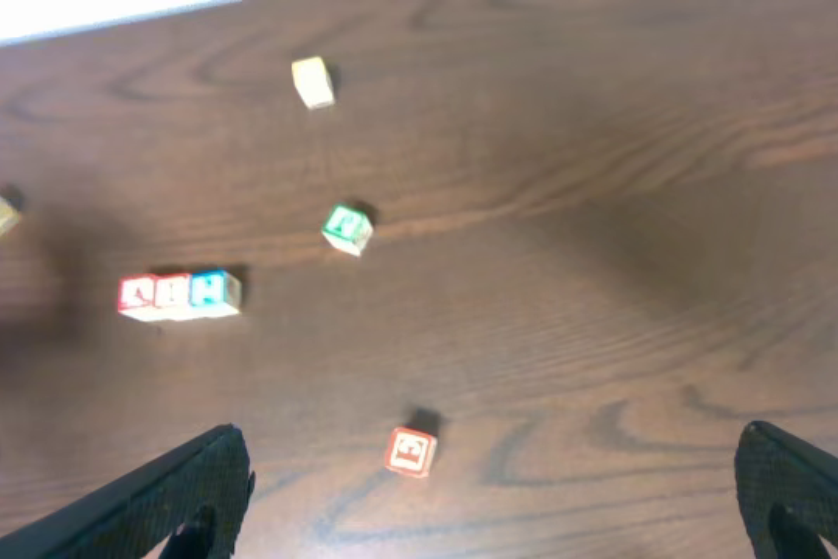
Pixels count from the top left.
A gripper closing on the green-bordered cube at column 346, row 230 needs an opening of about 39 mm.
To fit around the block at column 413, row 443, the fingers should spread 34 mm.
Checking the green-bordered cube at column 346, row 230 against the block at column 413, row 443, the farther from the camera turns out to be the green-bordered cube.
